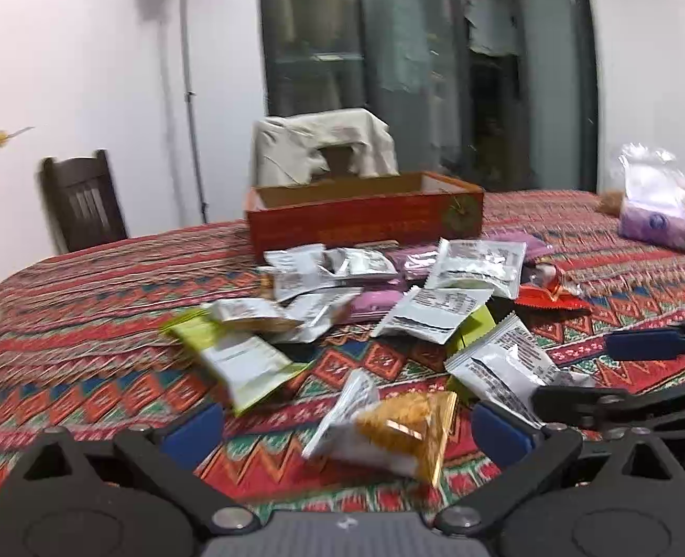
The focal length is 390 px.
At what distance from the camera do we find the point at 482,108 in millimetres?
2943

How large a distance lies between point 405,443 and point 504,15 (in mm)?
3431

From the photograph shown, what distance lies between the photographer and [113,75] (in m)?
1.104

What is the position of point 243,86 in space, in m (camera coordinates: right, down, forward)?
(-0.497, -0.976, 1.775)

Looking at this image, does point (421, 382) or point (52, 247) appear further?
point (52, 247)

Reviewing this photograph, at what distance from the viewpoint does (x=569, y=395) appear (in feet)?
0.497

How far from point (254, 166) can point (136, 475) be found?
1.398 m

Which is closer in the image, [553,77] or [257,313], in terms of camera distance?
[257,313]

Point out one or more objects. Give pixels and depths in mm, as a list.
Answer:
- purple tissue pack (656, 221): 467 mm
- open red cardboard box (362, 215): 497 mm
- gold-and-white packet (394, 430): 168 mm
- patterned tablecloth (90, 378): 266 mm

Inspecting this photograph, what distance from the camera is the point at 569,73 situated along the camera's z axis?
2.124m

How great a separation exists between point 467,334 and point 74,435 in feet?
0.919

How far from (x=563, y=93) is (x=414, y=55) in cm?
105.3

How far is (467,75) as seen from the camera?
79.92 inches

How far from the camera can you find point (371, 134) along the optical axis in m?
1.359

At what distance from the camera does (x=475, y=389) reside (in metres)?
0.209

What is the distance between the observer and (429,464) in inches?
6.31

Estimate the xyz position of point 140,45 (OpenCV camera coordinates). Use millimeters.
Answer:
(-876, -1030, 1320)

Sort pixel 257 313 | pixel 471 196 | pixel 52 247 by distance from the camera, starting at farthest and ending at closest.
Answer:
pixel 52 247 → pixel 471 196 → pixel 257 313
